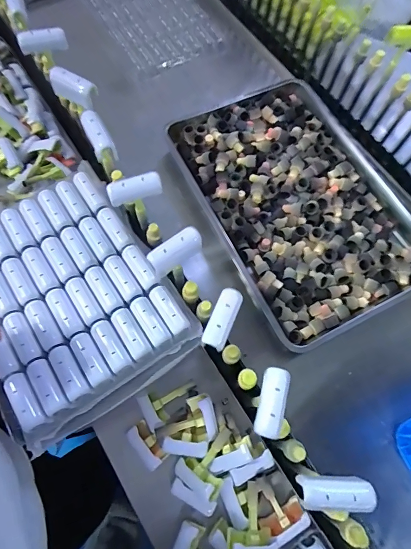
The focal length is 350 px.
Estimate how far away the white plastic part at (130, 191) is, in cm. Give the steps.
Endpoints: (108, 196), (161, 182)
Physical span ≈ 8.0 cm
Apparent span = sqrt((161 - 108)^2 + (196 - 182)^2) = 55 px
Depth = focal length * physical span / apparent span = 350 * 8.0 / 55 = 50.9 cm
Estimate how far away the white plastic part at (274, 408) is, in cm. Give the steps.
Endpoints: (279, 368), (265, 438)
Physical span ≈ 8.3 cm
Apparent span = sqrt((279 - 265)^2 + (438 - 368)^2) = 71 px
Depth = focal length * physical span / apparent span = 350 * 8.3 / 71 = 40.9 cm
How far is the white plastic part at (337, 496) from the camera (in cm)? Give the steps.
Endpoints: (303, 493), (376, 495)
Physical span ≈ 8.0 cm
Apparent span = sqrt((376 - 303)^2 + (495 - 493)^2) = 73 px
Depth = focal length * physical span / apparent span = 350 * 8.0 / 73 = 38.4 cm
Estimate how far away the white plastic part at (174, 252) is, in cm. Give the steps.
Endpoints: (153, 267), (199, 234)
Physical span ≈ 7.9 cm
Apparent span = sqrt((199 - 153)^2 + (267 - 234)^2) = 57 px
Depth = focal length * physical span / apparent span = 350 * 7.9 / 57 = 48.5 cm
